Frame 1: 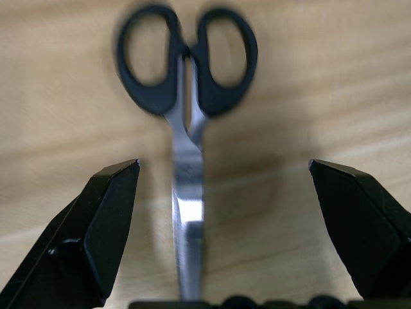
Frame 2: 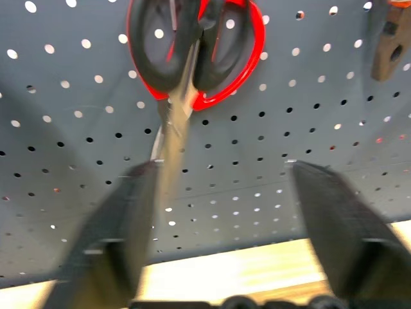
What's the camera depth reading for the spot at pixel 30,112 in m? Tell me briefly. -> About 0.203 m.
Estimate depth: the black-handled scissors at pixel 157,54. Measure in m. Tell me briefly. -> Maybe 0.185 m.
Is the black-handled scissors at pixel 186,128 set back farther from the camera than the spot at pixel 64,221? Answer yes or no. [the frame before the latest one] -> Yes.
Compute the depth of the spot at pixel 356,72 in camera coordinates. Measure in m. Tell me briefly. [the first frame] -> 0.128 m or so.
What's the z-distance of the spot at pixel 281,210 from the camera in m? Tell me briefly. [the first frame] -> Approximately 0.112 m.
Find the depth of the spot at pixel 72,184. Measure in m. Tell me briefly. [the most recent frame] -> The camera is 0.251 m from the spot at pixel 72,184.
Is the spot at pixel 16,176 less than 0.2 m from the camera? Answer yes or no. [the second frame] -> No.
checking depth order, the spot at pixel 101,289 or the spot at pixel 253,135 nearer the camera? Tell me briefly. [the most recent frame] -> The spot at pixel 101,289 sits closer.
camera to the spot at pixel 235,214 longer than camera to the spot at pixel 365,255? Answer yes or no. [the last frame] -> Yes.
